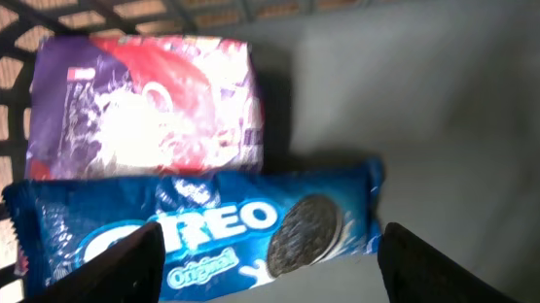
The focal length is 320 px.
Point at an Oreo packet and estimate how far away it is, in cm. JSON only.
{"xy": [253, 225], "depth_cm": 15.1}
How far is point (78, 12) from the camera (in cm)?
16.2
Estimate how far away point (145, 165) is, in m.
0.156
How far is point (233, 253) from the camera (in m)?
0.148
